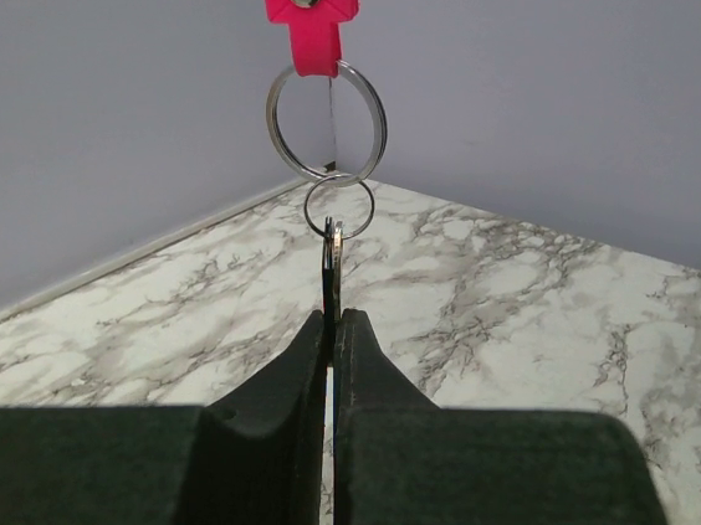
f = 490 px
which nearer the spot at pixel <462, 524> or the spot at pixel <566, 372>:
the spot at pixel <462, 524>
3D distance between the spot at pixel <462, 524> and the spot at pixel <10, 267>:
61.9cm
the spot at pixel <175, 205> range from camera:
66.0cm
lens-to-spot at pixel <256, 255> distance:
59.6cm
the spot at pixel <75, 292> observed depth:
53.9cm
